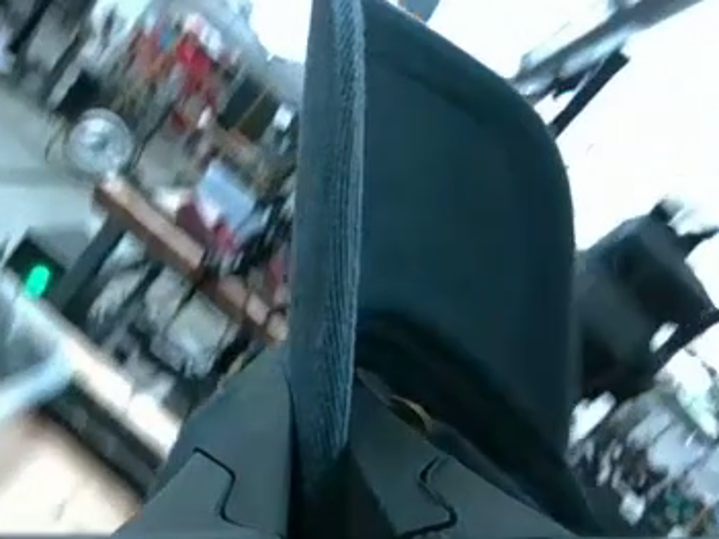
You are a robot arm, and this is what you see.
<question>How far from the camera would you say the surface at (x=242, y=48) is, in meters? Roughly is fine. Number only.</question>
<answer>4.87</answer>
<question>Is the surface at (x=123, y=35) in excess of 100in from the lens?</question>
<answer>yes</answer>
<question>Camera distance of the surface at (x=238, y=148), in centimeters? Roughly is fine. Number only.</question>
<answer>500</answer>
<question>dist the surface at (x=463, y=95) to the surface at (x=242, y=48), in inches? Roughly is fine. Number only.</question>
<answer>198</answer>
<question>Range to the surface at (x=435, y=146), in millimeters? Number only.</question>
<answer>179</answer>
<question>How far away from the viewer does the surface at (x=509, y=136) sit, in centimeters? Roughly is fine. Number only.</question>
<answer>19</answer>
